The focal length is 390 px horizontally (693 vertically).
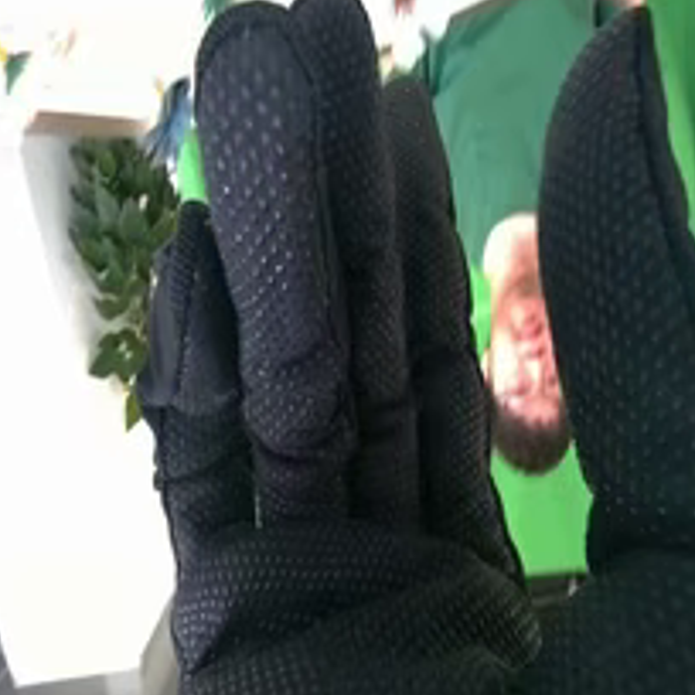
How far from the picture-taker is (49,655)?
2.132 meters

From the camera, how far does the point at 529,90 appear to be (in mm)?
721

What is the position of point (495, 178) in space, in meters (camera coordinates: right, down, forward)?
(0.291, -0.186, 0.752)

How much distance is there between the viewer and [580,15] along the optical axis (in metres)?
0.696

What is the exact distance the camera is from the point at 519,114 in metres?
0.729

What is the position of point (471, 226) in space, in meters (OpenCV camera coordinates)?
(0.254, -0.139, 0.785)

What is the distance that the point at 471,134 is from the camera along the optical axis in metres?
0.762

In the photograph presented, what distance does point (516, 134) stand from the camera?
734 millimetres

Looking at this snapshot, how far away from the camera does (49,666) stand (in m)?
2.163

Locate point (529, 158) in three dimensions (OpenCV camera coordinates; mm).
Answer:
(349, -204, 733)

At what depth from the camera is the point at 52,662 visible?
215.4cm

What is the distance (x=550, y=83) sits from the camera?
0.712m
